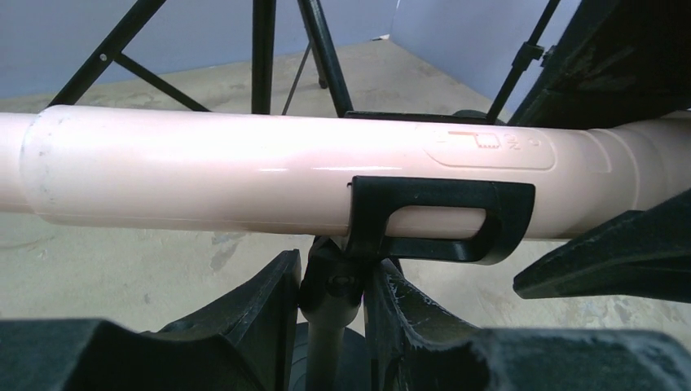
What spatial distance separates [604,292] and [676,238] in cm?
4.1

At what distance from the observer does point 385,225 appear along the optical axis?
85 mm

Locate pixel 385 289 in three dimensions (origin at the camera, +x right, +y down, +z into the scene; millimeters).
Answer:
(10, 26, 101)

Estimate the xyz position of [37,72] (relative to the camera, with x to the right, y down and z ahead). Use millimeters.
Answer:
(-384, -156, 426)

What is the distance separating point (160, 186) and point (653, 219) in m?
0.109

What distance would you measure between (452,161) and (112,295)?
0.286 meters

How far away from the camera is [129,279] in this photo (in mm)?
277

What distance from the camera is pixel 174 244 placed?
0.307m

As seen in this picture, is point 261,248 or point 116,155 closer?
point 116,155

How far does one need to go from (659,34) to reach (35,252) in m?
0.391

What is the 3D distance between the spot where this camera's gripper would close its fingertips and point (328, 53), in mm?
160

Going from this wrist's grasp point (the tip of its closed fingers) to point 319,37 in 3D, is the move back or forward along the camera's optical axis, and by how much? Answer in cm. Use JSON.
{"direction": "forward", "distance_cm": 9.4}

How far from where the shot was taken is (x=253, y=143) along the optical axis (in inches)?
3.33

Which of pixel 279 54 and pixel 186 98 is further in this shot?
pixel 279 54

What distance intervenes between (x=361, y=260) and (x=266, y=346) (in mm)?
35

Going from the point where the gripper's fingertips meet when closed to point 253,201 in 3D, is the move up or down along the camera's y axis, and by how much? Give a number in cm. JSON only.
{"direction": "up", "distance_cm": 2.4}

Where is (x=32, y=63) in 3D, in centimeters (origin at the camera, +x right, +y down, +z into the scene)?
(-38.4, -16.4, 41.8)

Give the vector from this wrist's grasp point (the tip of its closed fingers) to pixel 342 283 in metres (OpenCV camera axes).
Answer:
(0.005, 0.001, -0.042)

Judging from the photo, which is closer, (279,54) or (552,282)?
(552,282)

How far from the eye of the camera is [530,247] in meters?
0.394

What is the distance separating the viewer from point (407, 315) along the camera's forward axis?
0.265 ft

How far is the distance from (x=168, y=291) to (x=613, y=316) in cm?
41.6

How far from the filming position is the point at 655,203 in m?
0.092

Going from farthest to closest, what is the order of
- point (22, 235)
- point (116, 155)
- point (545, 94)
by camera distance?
point (22, 235) → point (545, 94) → point (116, 155)

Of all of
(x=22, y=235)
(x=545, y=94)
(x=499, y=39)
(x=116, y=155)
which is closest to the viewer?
(x=116, y=155)

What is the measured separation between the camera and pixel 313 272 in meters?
0.107

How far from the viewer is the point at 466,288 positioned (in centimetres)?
33.6
